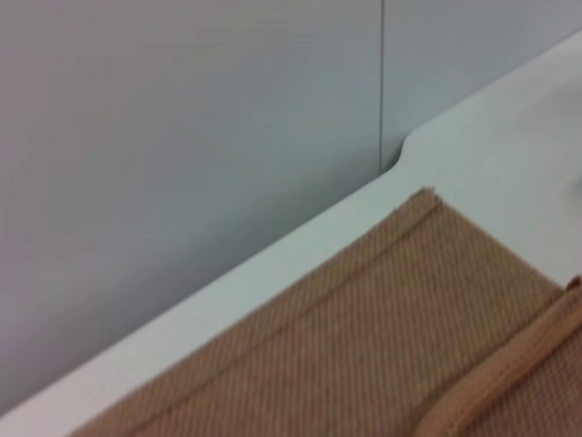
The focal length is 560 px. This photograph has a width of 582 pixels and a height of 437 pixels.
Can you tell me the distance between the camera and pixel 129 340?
28.8 centimetres

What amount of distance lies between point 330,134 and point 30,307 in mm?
207

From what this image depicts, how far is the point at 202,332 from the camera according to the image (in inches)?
11.34

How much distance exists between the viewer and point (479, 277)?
284 mm

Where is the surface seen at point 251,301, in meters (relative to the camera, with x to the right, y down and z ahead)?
(-0.021, 0.045, 0.302)

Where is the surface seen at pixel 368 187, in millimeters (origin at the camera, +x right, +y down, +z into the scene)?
(53, -21, 380)

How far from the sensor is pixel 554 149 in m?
0.40

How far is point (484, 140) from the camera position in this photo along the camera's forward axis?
0.41 m

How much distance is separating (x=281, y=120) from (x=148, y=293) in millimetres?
128

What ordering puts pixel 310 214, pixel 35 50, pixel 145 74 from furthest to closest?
pixel 310 214 → pixel 145 74 → pixel 35 50

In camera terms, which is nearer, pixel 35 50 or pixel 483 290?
pixel 35 50

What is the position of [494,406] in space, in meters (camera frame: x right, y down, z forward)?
(0.083, 0.077, 0.232)

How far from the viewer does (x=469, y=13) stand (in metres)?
0.43

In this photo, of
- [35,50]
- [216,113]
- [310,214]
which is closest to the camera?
[35,50]

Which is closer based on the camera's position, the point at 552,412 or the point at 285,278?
the point at 552,412

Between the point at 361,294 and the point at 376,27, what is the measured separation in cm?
18.4

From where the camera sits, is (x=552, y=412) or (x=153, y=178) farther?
(x=153, y=178)

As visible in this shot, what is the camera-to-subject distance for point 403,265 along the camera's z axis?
28.7 cm

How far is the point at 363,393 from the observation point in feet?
0.78

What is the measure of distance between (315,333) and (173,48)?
0.15 m

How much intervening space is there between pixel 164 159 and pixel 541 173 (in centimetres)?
24.6

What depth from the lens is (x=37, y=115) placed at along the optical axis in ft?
0.78
